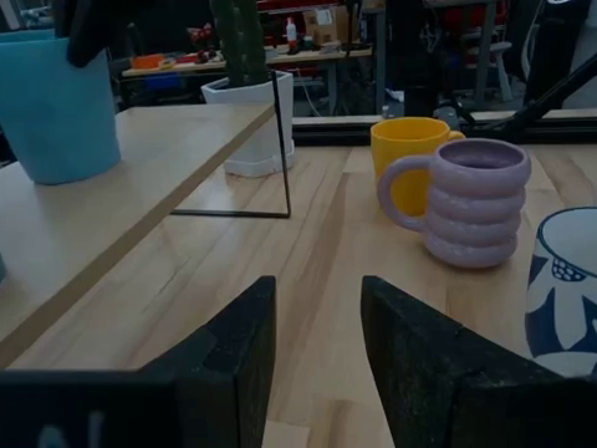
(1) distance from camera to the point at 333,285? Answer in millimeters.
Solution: Its depth is about 392 mm.
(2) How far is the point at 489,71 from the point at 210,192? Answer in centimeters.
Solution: That's roughly 273.3 cm.
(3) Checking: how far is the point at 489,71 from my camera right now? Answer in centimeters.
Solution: It's 273.0 cm away.
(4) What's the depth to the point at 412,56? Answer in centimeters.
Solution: The depth is 60.0 cm.
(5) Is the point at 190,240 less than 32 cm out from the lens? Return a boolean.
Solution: false
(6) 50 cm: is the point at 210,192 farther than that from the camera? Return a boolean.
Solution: true
